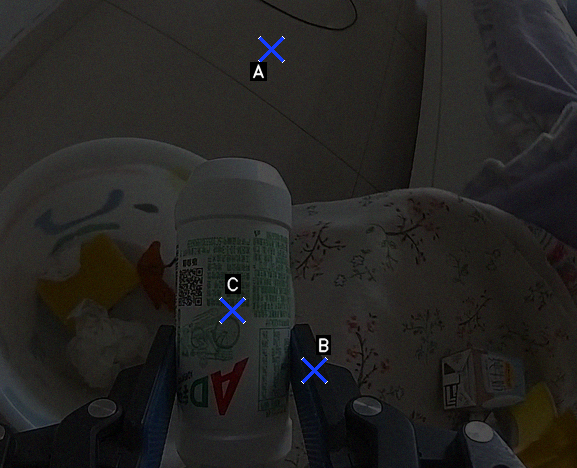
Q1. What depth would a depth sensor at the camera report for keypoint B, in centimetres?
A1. About 9.4 centimetres

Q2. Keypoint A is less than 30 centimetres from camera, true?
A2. No

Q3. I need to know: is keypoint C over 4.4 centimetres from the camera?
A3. Yes

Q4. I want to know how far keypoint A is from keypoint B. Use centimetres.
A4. About 75.4 centimetres

